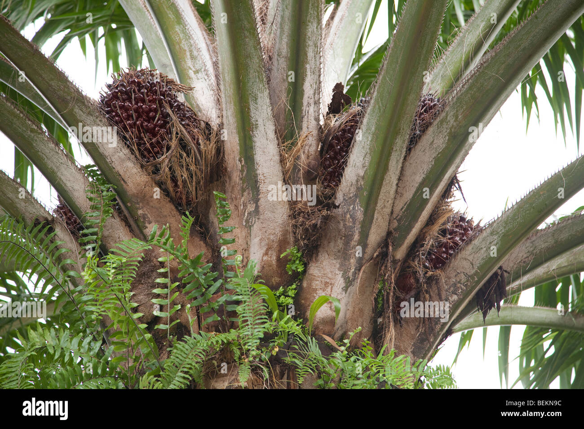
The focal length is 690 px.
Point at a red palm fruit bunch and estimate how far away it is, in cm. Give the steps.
Pixel: (162, 132)
Opposite edges: (121, 71), (201, 186)
Apparent span = sqrt((201 - 121)^2 + (186 - 71)^2) = 140 px
Physical span: about 40.0 cm
Depth = focal length * physical span / apparent span = 690 * 40.0 / 140 = 197.1 cm
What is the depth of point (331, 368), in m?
1.708
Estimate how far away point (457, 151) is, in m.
1.836
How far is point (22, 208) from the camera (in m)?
1.917
